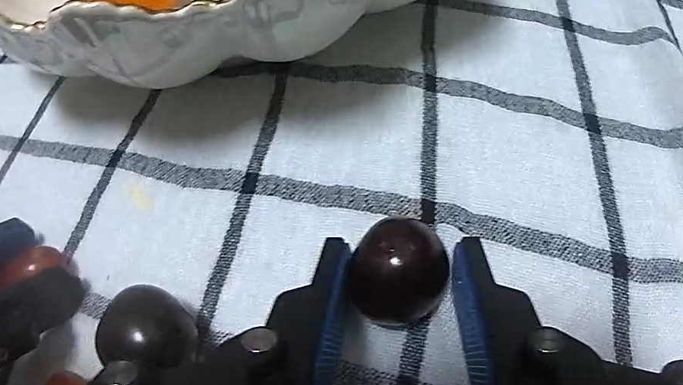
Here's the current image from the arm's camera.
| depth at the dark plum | 0.11 m |
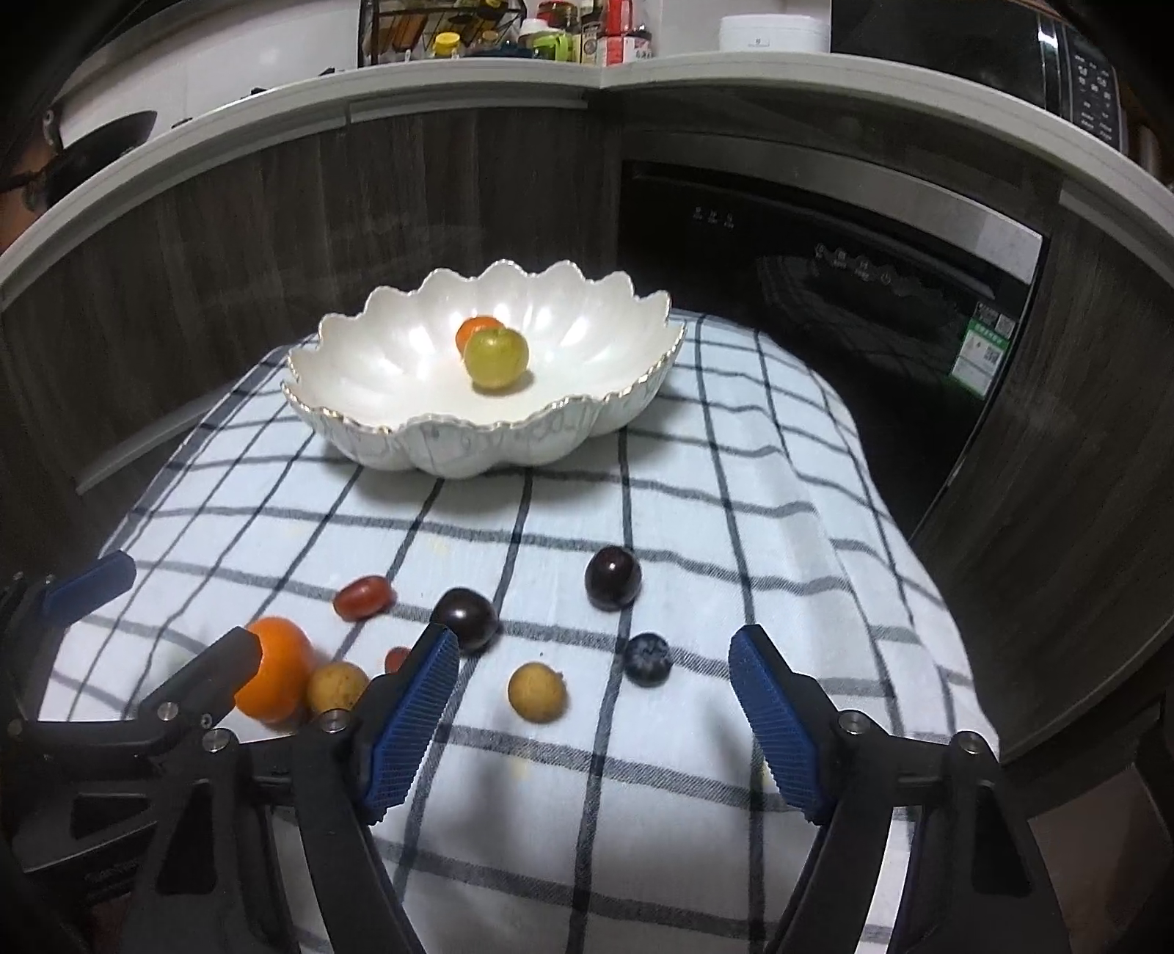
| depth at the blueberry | 0.17 m |
